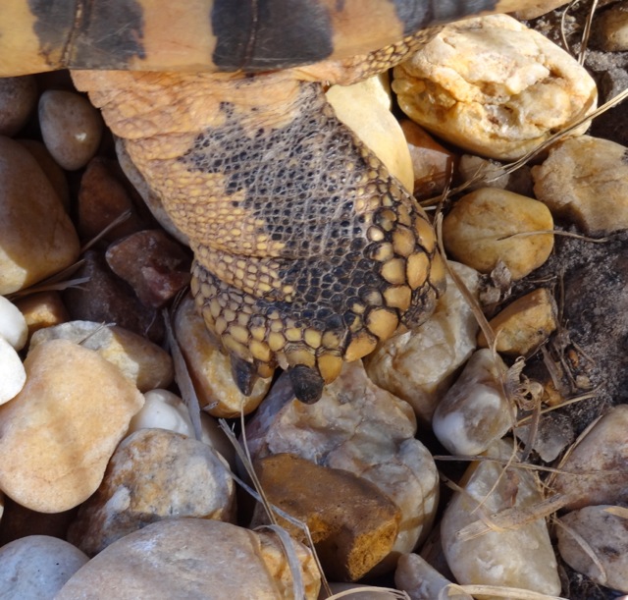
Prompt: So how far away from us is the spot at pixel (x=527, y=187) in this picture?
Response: Around 0.253 metres.

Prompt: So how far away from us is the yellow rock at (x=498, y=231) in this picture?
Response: Around 0.240 metres.

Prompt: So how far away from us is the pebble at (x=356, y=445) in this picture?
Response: Around 0.224 metres.

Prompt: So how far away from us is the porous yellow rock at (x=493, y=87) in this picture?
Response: Around 0.244 metres.

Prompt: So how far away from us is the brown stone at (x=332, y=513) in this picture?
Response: Around 0.205 metres.

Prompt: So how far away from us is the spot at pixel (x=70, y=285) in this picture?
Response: Around 0.240 metres.

